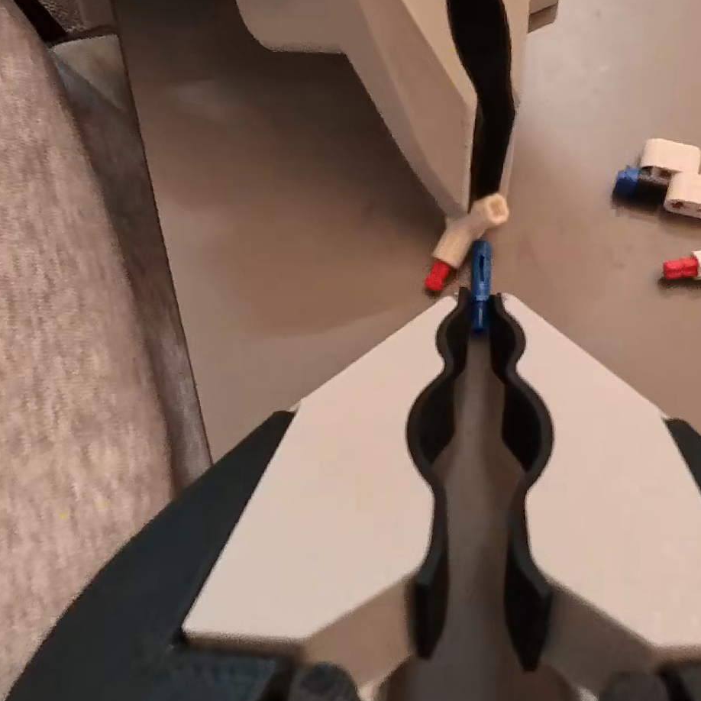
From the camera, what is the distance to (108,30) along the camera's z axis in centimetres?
22.8

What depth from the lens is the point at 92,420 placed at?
0.513 ft

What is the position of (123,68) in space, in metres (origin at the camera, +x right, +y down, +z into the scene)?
(-0.065, -0.086, 0.208)

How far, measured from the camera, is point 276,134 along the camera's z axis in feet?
0.579

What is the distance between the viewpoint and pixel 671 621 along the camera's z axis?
5.9 centimetres

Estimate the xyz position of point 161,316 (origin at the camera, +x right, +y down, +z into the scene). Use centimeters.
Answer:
(-4.6, -0.9, 17.7)

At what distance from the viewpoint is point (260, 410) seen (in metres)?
0.159

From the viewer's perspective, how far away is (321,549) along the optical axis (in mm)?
76

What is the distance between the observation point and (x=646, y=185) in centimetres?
14.5

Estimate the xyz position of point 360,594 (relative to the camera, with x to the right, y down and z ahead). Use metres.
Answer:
(0.002, 0.027, 0.069)

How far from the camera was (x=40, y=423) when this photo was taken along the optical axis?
15.2cm

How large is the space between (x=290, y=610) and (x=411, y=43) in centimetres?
10.4

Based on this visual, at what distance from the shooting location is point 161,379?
0.568ft
